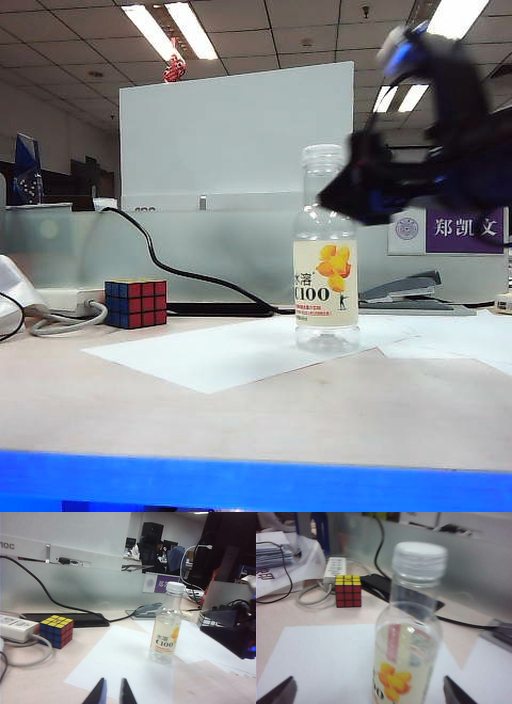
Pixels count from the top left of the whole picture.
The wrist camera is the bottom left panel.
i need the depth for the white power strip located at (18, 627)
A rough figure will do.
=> It's roughly 421 mm from the lens.
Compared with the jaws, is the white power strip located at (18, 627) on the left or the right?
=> From what I can see, left.
